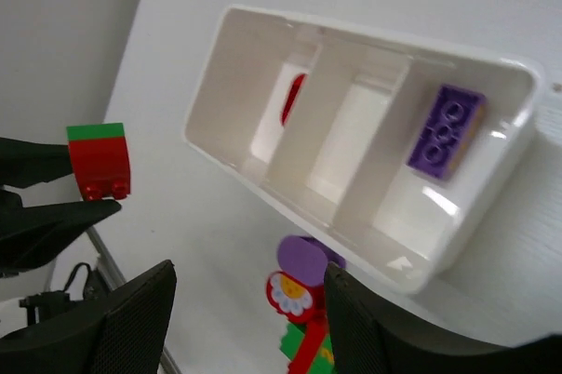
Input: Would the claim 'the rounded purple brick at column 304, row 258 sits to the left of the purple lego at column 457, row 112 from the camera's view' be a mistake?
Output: no
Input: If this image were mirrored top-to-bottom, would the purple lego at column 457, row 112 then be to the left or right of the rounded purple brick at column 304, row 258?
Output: right
